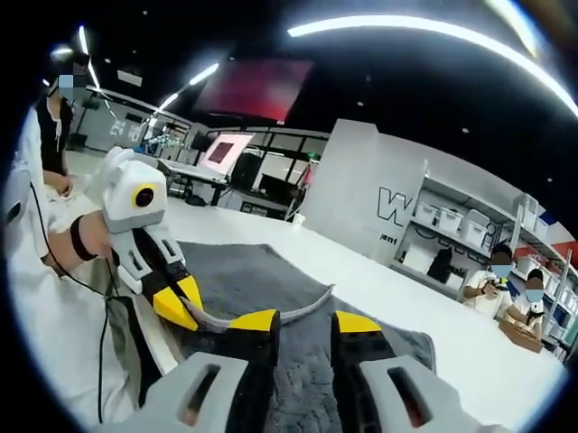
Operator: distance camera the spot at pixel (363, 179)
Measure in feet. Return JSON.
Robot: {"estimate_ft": 9.1}
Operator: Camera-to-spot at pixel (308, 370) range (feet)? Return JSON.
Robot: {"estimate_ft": 0.5}
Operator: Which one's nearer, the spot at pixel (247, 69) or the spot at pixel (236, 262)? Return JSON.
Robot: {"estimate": "spot at pixel (236, 262)"}
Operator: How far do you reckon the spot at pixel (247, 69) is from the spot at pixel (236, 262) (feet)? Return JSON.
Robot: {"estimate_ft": 3.0}
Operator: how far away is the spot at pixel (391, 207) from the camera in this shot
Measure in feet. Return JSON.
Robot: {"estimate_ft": 8.5}
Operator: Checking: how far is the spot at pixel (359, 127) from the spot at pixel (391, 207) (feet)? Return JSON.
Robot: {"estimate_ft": 4.7}
